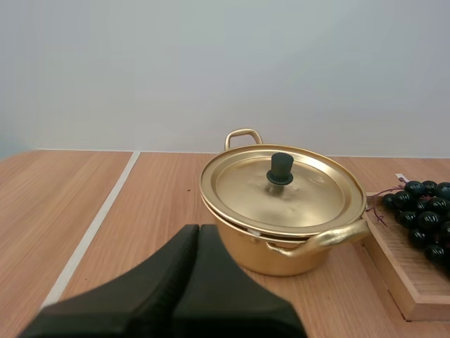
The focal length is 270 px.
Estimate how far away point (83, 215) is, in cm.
34.4
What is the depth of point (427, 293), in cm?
25.1
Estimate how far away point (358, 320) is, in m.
0.237
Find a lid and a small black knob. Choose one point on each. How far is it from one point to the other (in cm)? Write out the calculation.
Lid: pixel (249, 186), depth ≈ 28.1 cm
Small black knob: pixel (278, 175), depth ≈ 27.9 cm
Offset in the image plane ≈ 3.2 cm
Depth offset = 28.1 - 27.9 = 0.2 cm
Total distance = sqrt(offset in the image plane^2 + depth offset^2) = sqrt(3.2^2 + 0.2^2) = 3.2 cm
